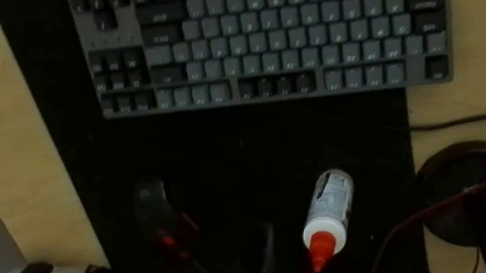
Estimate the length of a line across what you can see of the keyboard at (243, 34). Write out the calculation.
Actual size ≈ 36.0 cm
Opposite edges: (85, 58), (448, 3)
Size in pixels = √((448 − 85)² + (58 − 3)²) = 367 px
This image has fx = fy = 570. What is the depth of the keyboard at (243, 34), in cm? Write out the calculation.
Distance from the camera = focal length × actual size ÷ size in pixels = 570 × 36.0 ÷ 367 = 55.9 cm
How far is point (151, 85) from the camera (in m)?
0.585
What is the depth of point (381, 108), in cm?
58.7
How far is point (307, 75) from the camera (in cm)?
55.3
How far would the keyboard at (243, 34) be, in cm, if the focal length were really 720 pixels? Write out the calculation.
Distance from the camera = focal length × actual size ÷ size in pixels = 720 × 36.0 ÷ 367 = 70.6 cm
